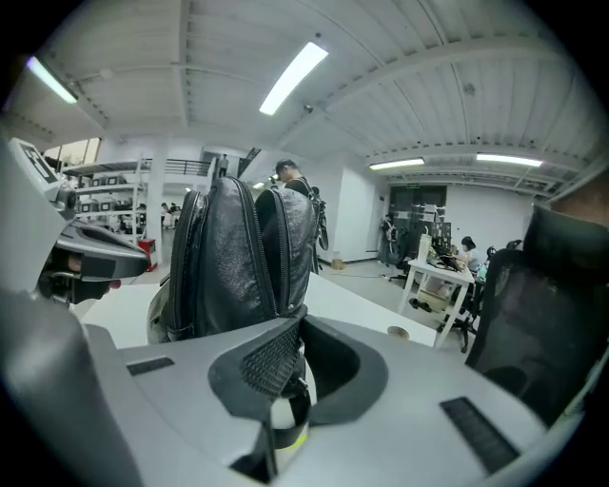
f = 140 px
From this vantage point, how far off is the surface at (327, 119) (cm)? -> It's about 197.6 cm away.
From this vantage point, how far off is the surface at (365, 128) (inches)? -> Estimated at 81.4 in.
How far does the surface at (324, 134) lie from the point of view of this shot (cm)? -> 246.9 cm from the camera.
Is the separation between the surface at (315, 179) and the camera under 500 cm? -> yes
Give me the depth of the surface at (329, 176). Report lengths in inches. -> Close to 128.8 in.
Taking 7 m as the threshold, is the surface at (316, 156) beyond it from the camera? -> no
